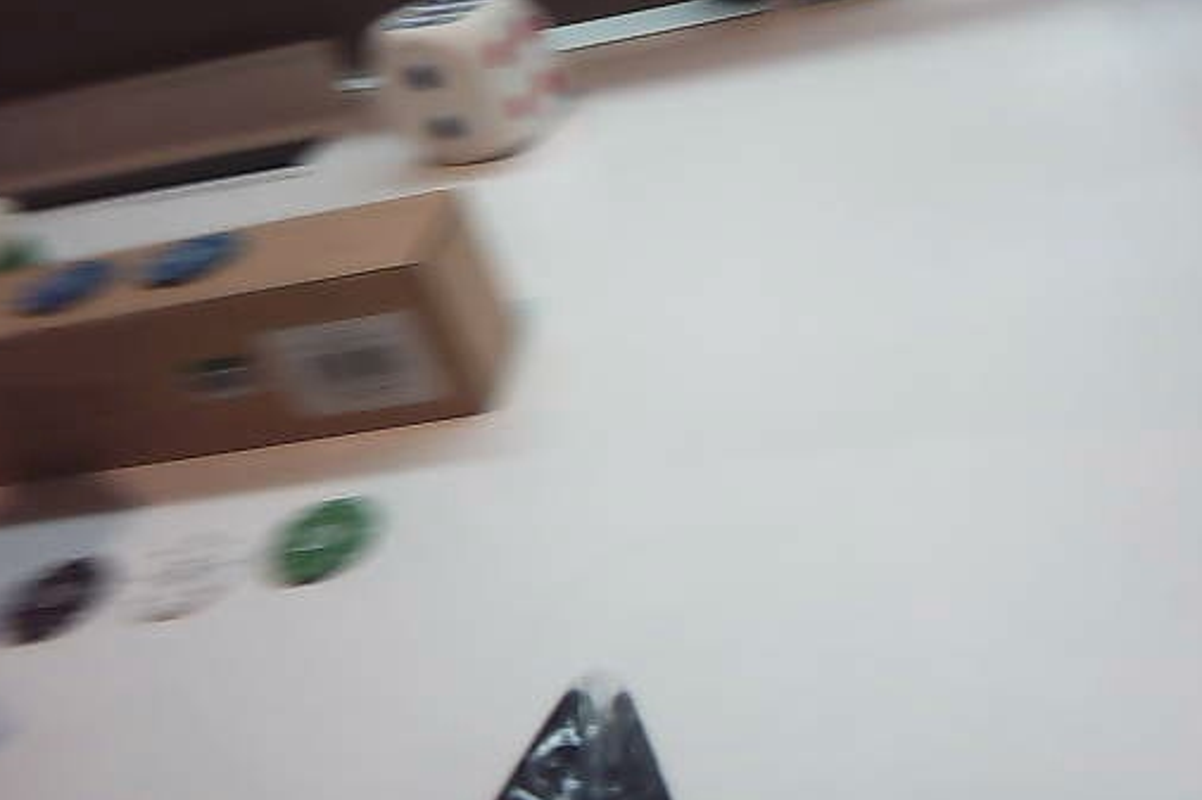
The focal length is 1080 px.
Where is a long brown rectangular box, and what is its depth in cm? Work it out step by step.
Location: (210, 333)
Edges: (191, 240), (225, 451)
Size in the image = sqrt((225 - 191)^2 + (451 - 240)^2) = 214 px
Actual size ≈ 8.5 cm
Distance = focal length * actual size / size in the image = 1080 * 8.5 / 214 = 42.9 cm
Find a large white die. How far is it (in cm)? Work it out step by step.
Location: (464, 67)
Edges: (377, 96), (556, 60)
Size in the image = sqrt((556 - 377)^2 + (96 - 60)^2) = 183 px
Actual size ≈ 10.9 cm
Distance = focal length * actual size / size in the image = 1080 * 10.9 / 183 = 64.3 cm
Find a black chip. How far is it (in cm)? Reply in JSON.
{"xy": [51, 601], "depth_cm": 37.9}
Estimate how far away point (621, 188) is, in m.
0.561
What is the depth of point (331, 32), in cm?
79.4
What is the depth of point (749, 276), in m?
0.453
